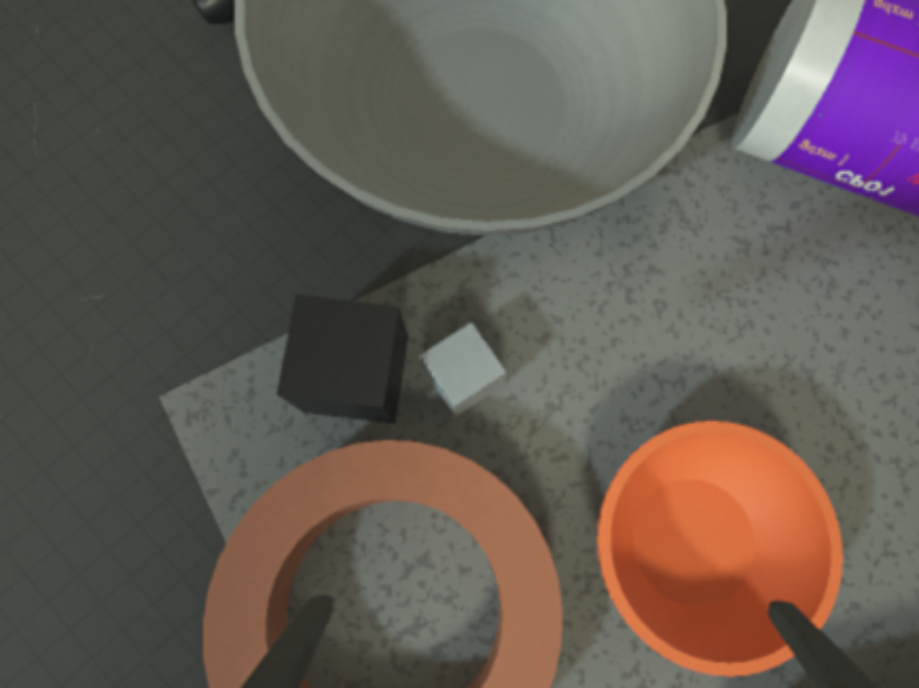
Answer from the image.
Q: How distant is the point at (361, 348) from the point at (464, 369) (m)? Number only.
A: 0.037
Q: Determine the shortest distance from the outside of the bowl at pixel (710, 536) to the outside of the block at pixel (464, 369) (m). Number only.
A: 0.052
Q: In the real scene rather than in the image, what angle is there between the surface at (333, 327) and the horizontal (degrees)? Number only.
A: 0
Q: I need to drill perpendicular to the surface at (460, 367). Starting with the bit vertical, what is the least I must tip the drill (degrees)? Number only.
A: 0
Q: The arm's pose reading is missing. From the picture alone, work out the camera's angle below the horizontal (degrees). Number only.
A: 74
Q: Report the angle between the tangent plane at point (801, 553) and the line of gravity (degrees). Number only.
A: 27
